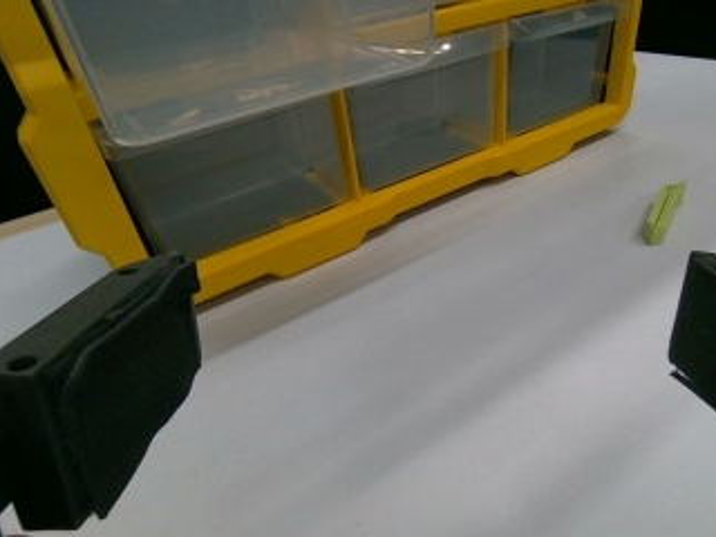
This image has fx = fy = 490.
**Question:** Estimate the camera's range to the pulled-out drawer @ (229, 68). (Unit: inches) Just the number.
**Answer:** 8.6

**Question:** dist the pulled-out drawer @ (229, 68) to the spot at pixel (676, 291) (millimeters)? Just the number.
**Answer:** 235

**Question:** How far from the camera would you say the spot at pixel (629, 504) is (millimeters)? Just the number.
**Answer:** 149

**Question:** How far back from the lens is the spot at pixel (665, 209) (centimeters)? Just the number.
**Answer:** 27.0

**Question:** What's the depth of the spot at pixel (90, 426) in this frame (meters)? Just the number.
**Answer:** 0.067

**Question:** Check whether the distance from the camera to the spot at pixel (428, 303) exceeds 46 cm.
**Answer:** no

